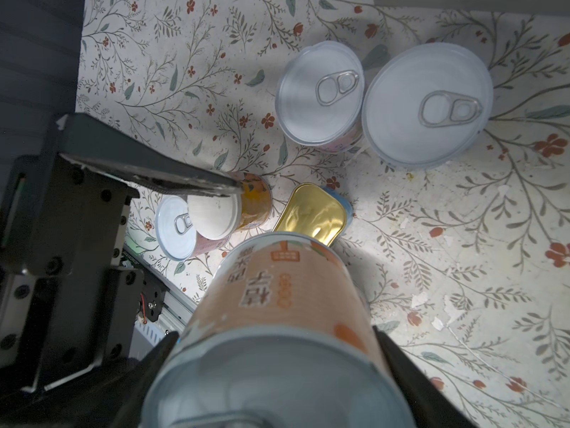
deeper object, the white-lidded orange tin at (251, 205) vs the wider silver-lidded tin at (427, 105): The white-lidded orange tin
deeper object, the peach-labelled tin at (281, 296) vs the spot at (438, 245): The spot at (438, 245)
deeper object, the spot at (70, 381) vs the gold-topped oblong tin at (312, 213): The gold-topped oblong tin at (312, 213)
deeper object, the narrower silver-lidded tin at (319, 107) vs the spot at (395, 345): The narrower silver-lidded tin at (319, 107)
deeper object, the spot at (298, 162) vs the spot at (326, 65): The spot at (298, 162)
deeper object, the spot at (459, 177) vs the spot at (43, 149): The spot at (459, 177)
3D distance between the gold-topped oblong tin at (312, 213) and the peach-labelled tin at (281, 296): 0.151 m
